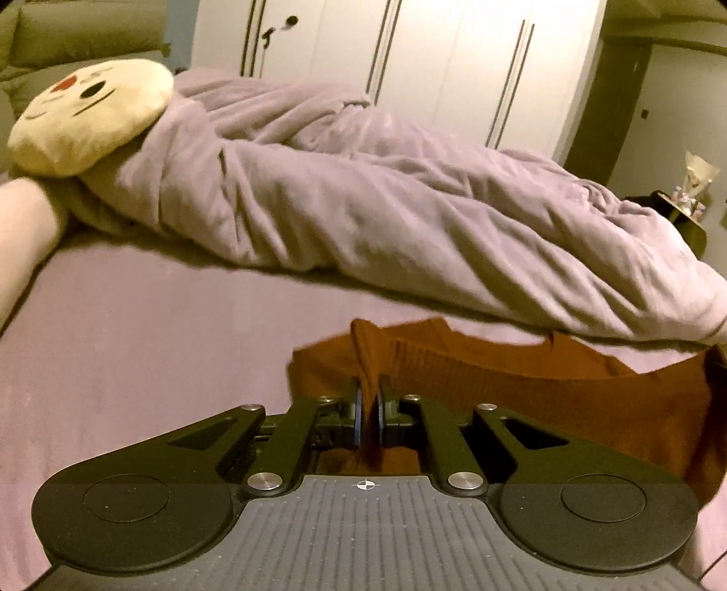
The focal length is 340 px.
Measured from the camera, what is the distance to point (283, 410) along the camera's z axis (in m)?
0.269

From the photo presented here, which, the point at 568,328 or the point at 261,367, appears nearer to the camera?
the point at 261,367

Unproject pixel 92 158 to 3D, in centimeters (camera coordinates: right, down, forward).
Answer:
(-35.2, -17.9, 30.0)

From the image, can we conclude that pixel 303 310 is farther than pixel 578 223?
No

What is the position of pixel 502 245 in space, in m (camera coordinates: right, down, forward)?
(0.178, -0.067, 0.409)

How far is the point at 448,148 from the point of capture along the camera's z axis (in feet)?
1.997

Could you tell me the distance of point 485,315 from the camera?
1.395 ft

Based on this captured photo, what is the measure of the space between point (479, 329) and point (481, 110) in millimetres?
1856

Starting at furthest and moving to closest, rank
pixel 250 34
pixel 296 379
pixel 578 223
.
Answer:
pixel 250 34 → pixel 578 223 → pixel 296 379

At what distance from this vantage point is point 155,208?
36.2cm

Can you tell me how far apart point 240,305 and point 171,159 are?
21.1 cm

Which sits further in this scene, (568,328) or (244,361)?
(568,328)

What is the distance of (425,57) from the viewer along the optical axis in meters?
1.560

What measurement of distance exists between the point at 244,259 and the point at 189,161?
146 millimetres

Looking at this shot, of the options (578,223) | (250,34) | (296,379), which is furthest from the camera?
(250,34)

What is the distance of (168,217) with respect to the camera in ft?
1.209

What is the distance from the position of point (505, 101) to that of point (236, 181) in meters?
1.938

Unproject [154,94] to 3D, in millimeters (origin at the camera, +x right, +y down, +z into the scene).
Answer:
(-283, -273, 326)

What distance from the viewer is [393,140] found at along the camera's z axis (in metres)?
0.600

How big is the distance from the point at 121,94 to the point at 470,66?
1.907 metres

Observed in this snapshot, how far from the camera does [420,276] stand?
396mm

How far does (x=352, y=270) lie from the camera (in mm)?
409

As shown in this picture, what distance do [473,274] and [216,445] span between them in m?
0.376
